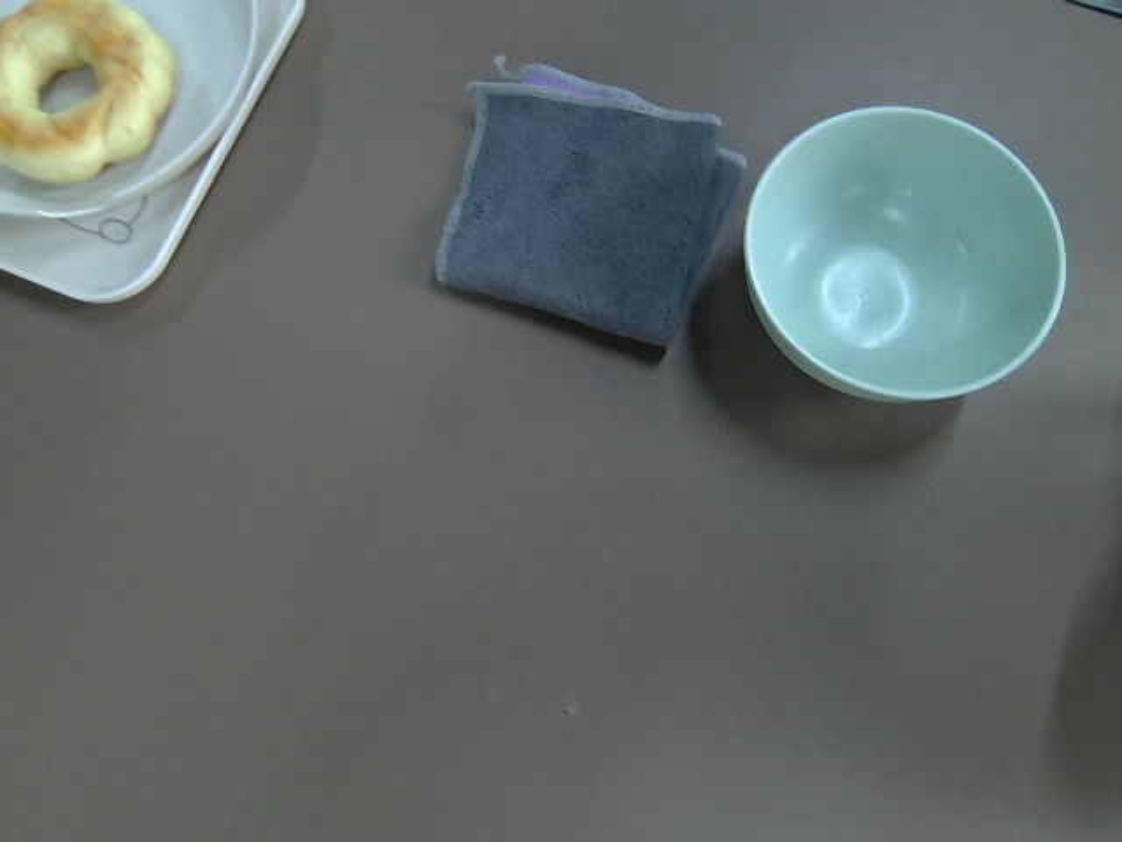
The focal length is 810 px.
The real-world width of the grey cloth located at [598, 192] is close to 5.1 inches.
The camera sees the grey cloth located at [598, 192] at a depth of 16.0 inches.
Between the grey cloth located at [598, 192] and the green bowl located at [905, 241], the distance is 5.9 inches.
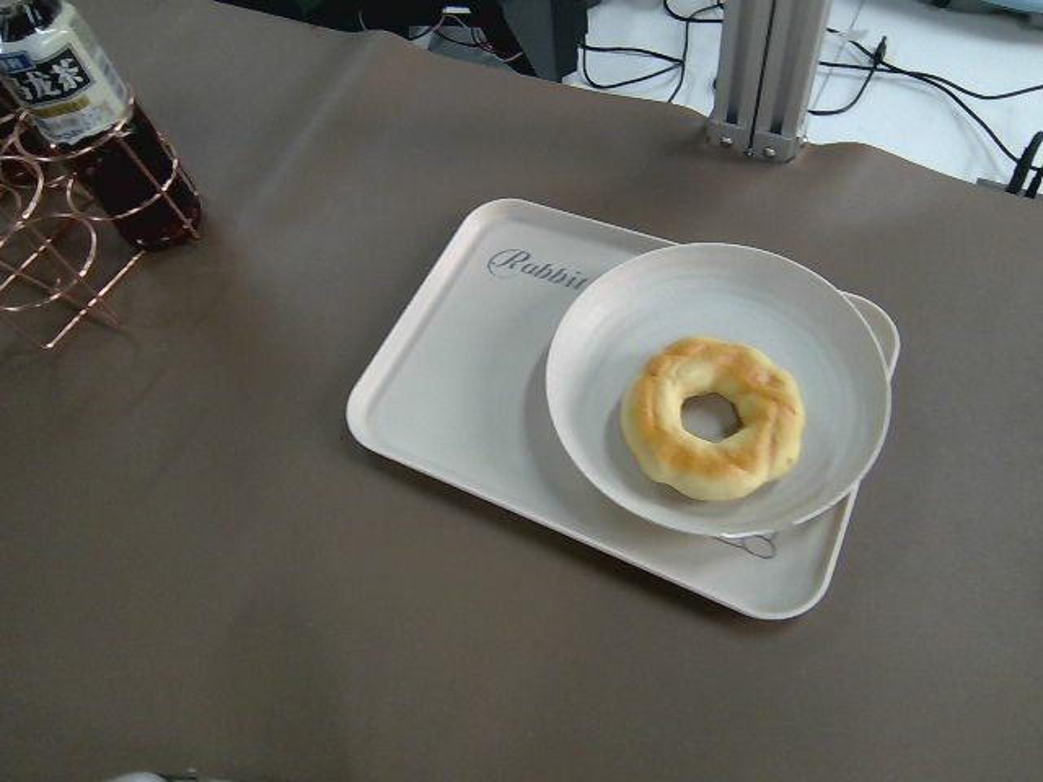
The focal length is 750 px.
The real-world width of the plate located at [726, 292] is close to 7.8 inches.
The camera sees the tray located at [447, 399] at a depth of 19.5 inches.
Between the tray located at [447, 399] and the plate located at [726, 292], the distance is 7.8 inches.
